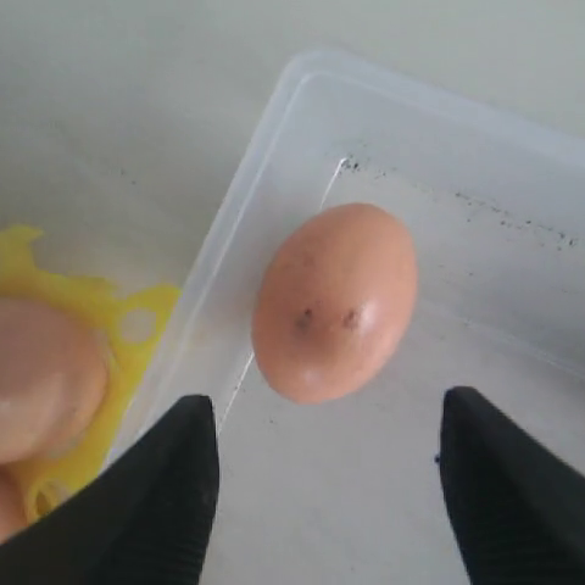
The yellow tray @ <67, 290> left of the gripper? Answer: yep
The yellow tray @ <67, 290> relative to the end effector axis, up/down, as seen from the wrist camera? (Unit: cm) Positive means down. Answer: -0.5
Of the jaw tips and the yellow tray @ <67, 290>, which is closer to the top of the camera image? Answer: the yellow tray @ <67, 290>
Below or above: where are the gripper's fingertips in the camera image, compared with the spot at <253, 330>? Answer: below
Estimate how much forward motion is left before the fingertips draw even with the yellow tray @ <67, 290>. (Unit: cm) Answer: 6.7
